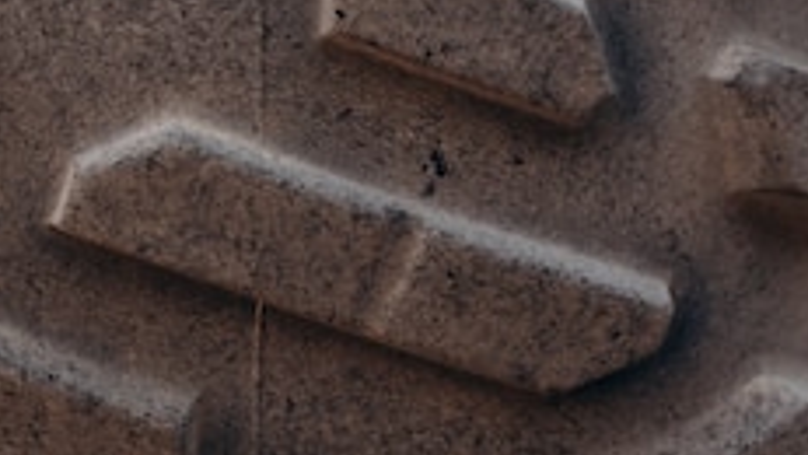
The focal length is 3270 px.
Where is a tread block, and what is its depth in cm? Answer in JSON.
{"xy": [362, 257], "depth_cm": 60.1}
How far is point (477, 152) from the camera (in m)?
0.606
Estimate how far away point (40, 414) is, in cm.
61.7
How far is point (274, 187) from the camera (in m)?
0.602
